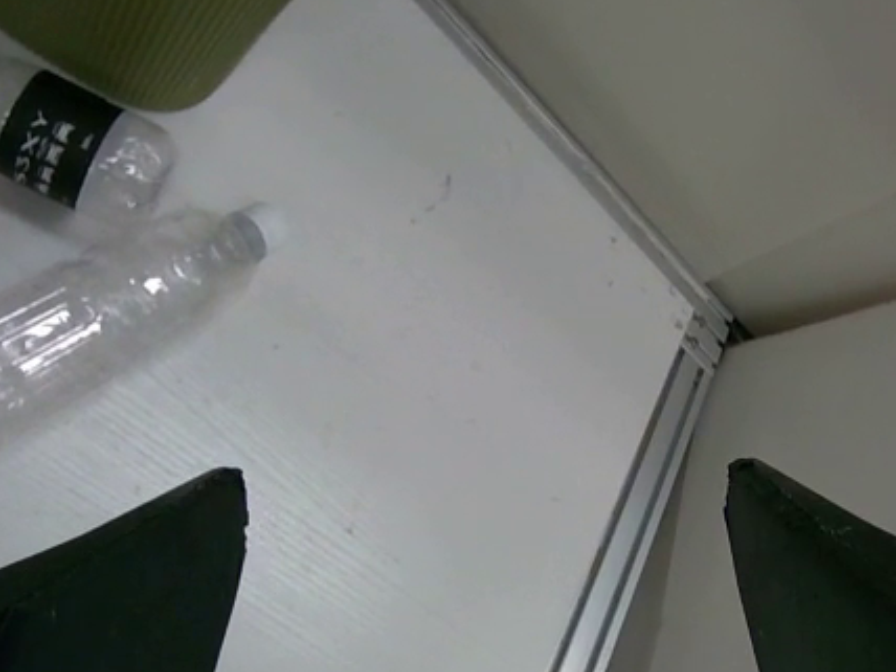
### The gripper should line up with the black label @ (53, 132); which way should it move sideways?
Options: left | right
left

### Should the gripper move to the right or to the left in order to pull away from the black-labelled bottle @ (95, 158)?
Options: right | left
right

